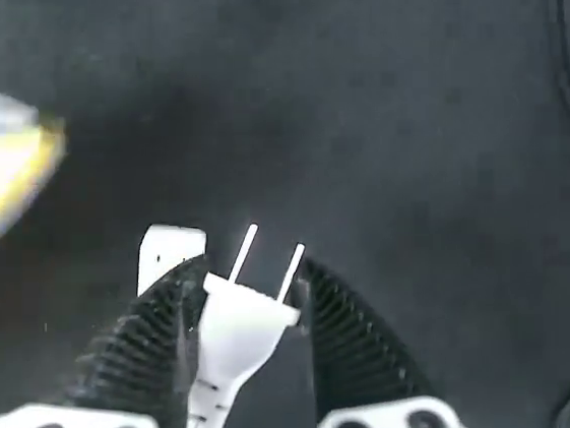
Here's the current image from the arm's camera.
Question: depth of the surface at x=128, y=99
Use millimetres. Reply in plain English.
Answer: From the lens, the surface at x=128, y=99 is about 213mm away.

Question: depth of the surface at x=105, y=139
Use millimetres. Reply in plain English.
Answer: From the lens, the surface at x=105, y=139 is about 218mm away.

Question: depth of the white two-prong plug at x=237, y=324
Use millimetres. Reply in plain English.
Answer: From the lens, the white two-prong plug at x=237, y=324 is about 115mm away.

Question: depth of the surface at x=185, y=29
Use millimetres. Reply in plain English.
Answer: From the lens, the surface at x=185, y=29 is about 205mm away.

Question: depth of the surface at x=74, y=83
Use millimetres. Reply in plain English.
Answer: From the lens, the surface at x=74, y=83 is about 208mm away.

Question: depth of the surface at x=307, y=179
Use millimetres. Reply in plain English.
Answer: From the lens, the surface at x=307, y=179 is about 233mm away.

